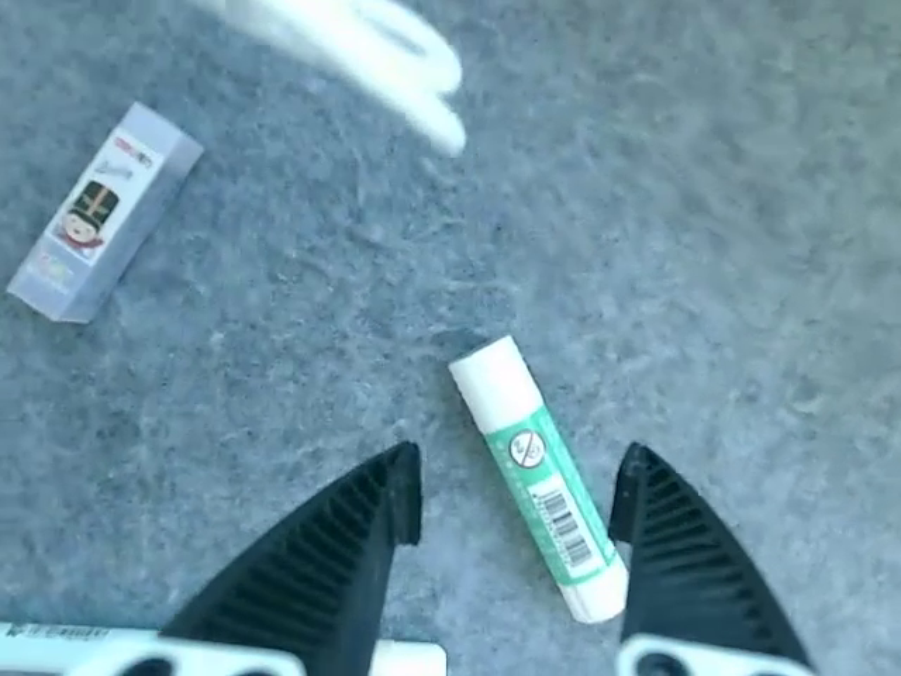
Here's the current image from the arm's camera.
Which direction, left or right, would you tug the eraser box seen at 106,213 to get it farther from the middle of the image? Left.
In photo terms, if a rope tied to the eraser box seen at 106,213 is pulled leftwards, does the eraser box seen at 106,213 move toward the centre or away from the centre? Away from the centre.
